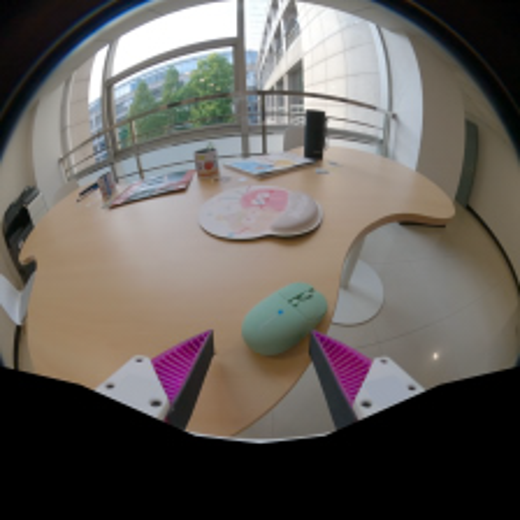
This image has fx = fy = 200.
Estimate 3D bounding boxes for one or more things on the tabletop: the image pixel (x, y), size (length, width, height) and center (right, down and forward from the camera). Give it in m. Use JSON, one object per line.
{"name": "green computer mouse", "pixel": [289, 314], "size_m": [0.091, 0.052, 0.035], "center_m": [0.027, 0.062, 0.201]}

